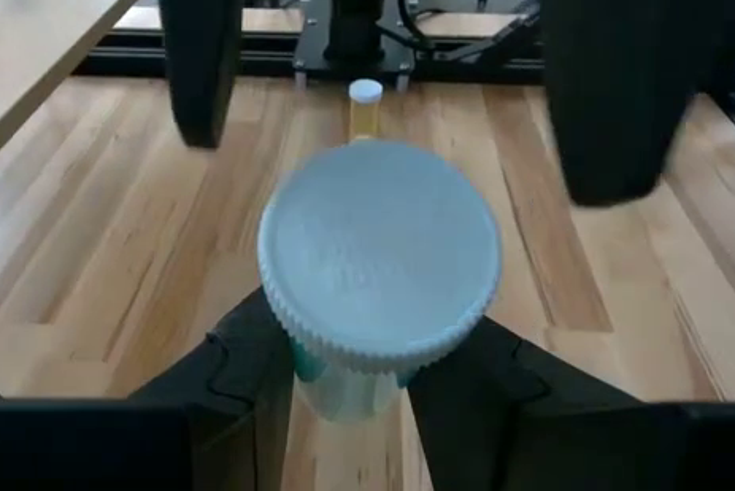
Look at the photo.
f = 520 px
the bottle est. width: 29 mm.
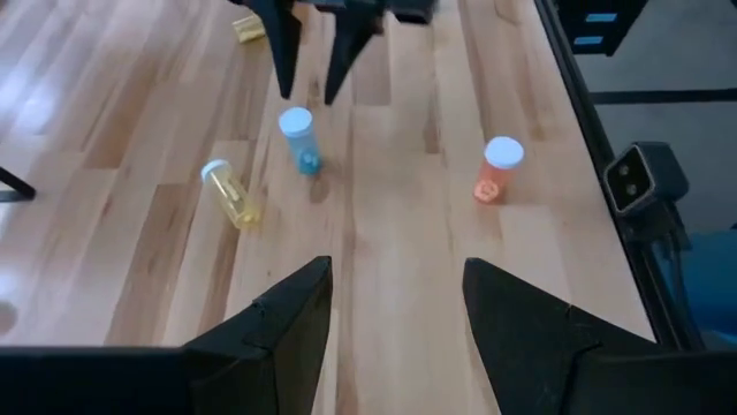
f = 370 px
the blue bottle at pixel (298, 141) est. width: 22 mm.
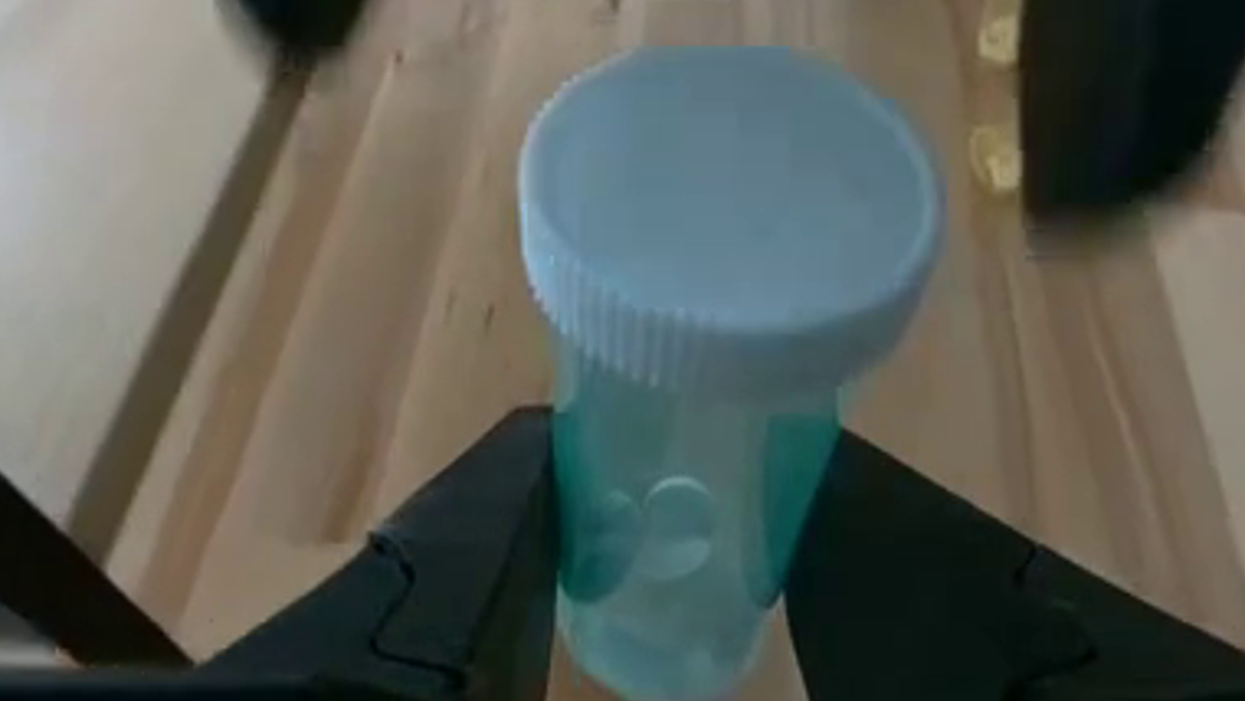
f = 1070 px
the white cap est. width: 26 mm.
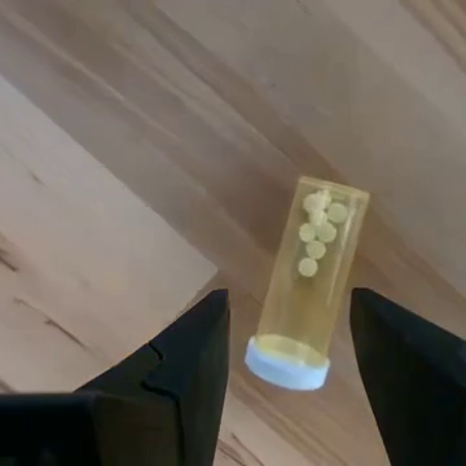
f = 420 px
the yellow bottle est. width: 25 mm.
